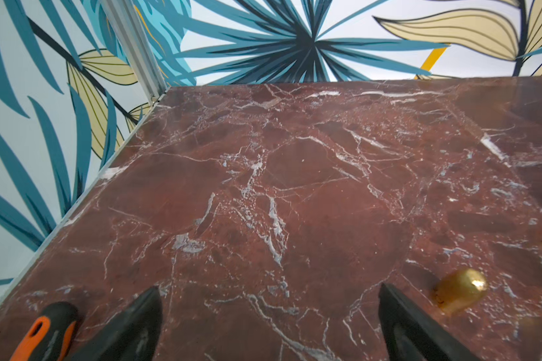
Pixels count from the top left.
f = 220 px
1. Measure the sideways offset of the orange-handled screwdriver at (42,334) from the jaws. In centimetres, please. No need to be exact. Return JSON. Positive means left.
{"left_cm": 15}
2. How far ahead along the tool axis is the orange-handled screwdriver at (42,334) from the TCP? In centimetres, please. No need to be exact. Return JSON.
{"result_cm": 2}
